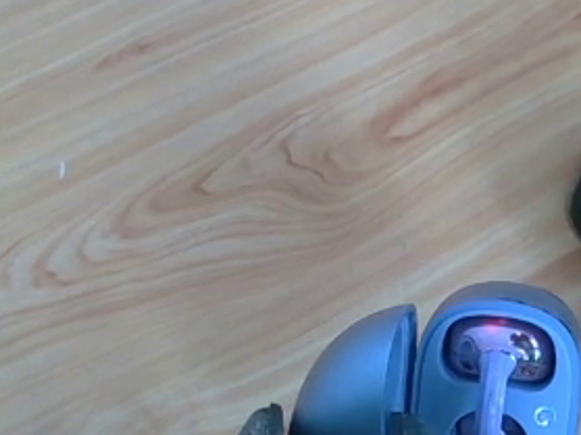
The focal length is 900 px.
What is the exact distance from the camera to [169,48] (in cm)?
40.6

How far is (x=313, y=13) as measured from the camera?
0.416 meters

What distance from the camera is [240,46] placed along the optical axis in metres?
0.409

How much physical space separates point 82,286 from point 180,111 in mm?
86

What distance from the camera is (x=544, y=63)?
41.7cm

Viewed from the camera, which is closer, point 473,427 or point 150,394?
point 473,427

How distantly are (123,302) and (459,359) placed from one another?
25.0 centimetres

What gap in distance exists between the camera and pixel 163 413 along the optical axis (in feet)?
1.180

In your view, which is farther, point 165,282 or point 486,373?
point 165,282

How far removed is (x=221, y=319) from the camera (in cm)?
37.3

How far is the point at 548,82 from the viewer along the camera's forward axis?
415 millimetres

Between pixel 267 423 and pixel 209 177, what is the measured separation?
0.264 meters

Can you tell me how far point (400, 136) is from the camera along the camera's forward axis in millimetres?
402

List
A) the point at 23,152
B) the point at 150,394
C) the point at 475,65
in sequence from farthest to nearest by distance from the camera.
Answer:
the point at 475,65, the point at 23,152, the point at 150,394

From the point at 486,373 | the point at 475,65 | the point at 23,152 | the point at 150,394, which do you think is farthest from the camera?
the point at 475,65

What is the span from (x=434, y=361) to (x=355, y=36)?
0.291m

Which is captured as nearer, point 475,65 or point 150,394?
point 150,394

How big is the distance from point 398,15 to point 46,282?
0.194 m

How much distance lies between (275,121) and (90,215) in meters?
0.088

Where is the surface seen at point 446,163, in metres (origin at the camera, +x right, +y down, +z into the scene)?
(0.069, -0.023, 0.399)

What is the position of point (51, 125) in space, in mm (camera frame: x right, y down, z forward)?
(-100, -37, 392)

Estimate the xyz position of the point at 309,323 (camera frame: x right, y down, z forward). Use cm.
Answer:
(0.8, 4.5, 37.4)

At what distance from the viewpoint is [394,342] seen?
136mm
